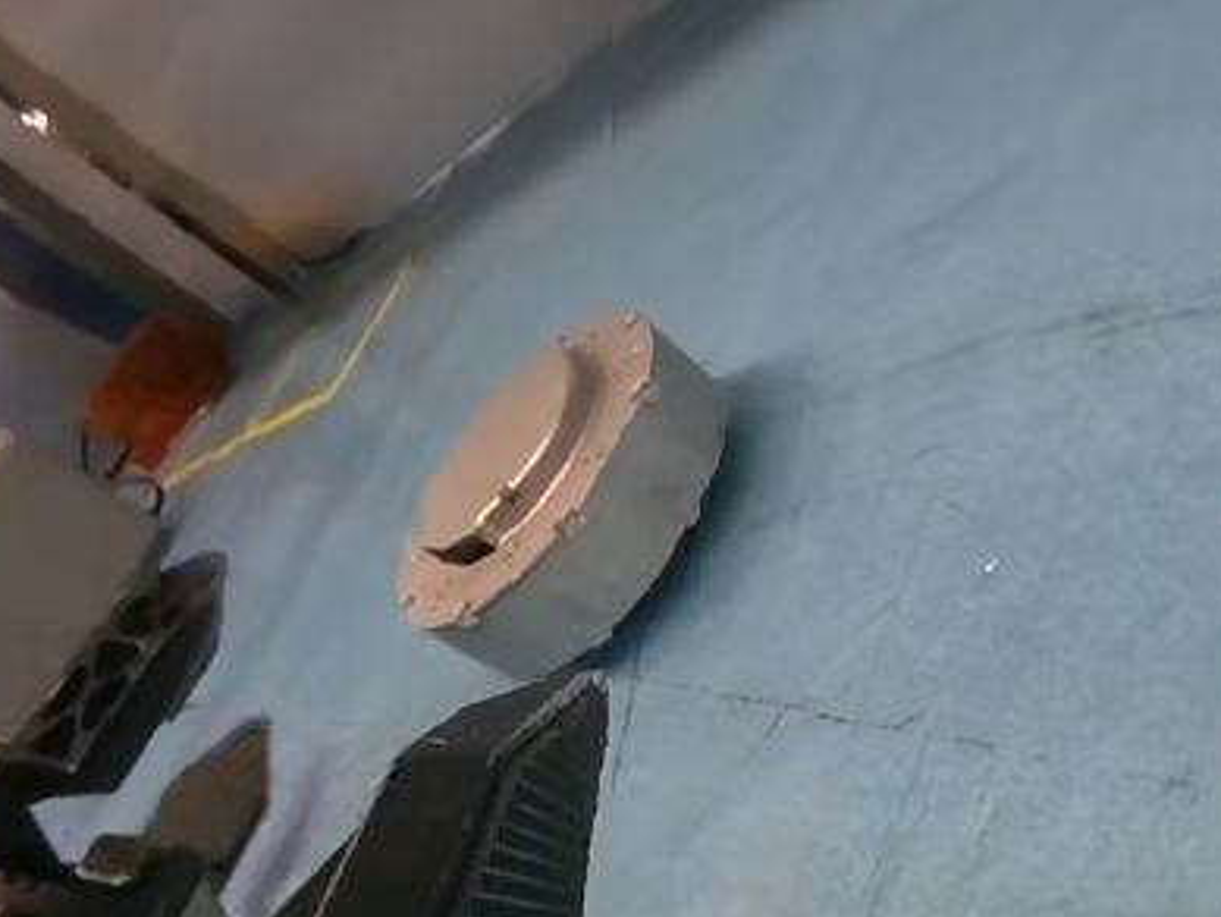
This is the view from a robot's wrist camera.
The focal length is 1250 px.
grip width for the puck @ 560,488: 89 millimeters
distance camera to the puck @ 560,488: 282 millimeters
